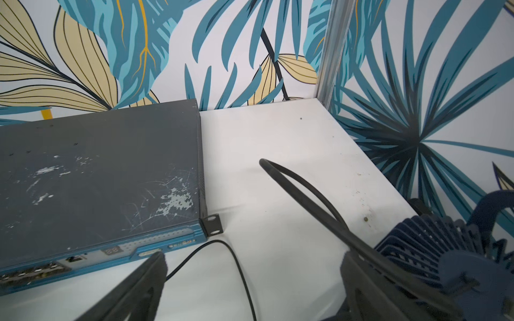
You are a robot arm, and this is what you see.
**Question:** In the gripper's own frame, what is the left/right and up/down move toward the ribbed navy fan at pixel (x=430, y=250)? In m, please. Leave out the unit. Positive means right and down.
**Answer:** 0.149, 0.045

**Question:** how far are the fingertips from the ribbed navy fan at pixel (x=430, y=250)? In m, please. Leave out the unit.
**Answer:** 0.161

